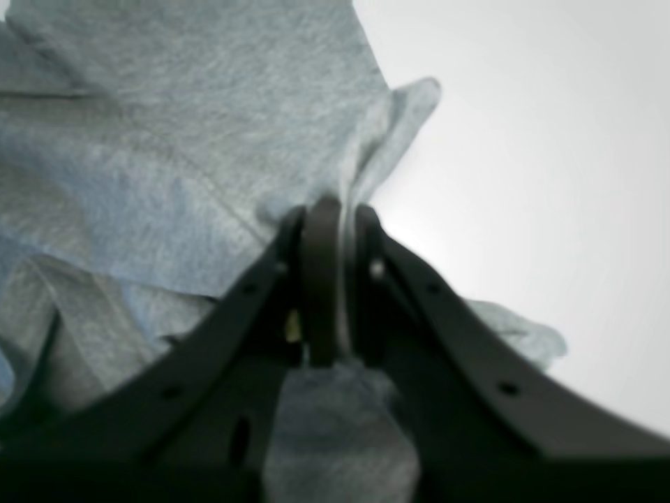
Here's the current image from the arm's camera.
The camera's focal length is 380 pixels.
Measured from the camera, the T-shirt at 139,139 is 163 millimetres away.
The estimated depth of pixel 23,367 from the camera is 167 millimetres.
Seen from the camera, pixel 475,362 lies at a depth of 61 millimetres.
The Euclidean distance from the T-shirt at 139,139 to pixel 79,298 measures 72 millimetres.
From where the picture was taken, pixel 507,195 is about 199 millimetres away.
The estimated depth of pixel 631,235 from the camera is 197 millimetres.
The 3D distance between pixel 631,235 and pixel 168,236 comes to 228 millimetres.
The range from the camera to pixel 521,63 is 202 millimetres.
